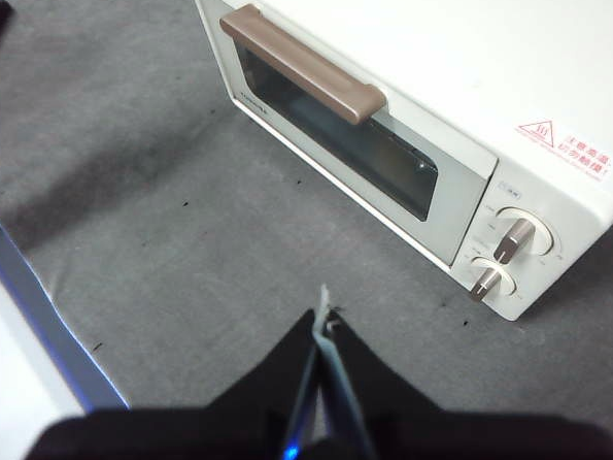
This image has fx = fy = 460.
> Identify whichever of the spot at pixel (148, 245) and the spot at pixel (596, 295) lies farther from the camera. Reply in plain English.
The spot at pixel (148, 245) is farther.
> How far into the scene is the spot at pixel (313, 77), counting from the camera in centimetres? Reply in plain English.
Around 29.8 centimetres.
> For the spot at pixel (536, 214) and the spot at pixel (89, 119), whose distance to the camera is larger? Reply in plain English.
I think the spot at pixel (89, 119).
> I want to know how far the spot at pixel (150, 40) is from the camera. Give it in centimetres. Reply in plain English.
60.6 centimetres or so.
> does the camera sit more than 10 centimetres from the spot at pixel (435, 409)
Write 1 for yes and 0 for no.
0
